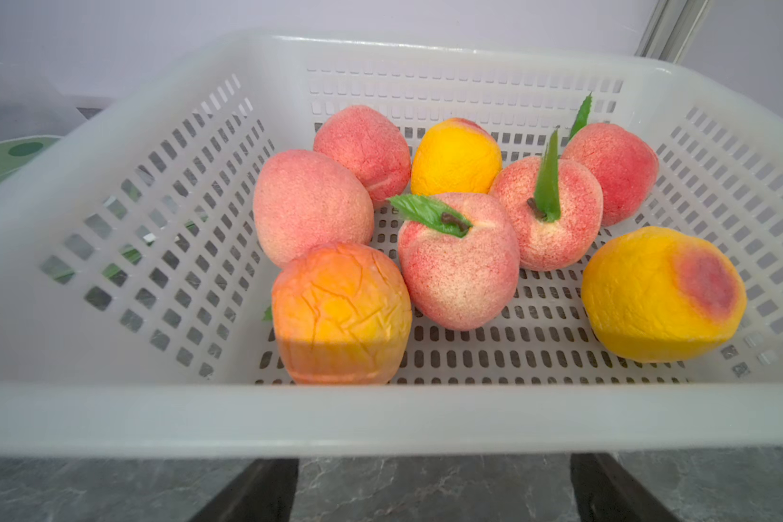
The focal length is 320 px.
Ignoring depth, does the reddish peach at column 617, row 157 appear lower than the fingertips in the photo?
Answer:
No.
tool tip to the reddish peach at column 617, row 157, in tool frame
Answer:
About 126 millimeters right, 59 millimeters up and 170 millimeters forward.
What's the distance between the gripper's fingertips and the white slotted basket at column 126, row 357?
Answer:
My estimate: 119 millimeters.
